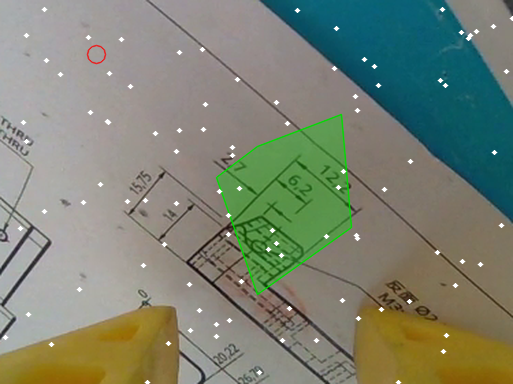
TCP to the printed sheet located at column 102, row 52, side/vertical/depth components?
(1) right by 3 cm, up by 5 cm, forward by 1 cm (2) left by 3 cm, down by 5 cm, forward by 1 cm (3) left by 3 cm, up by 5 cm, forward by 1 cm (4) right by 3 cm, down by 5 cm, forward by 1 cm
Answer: 3
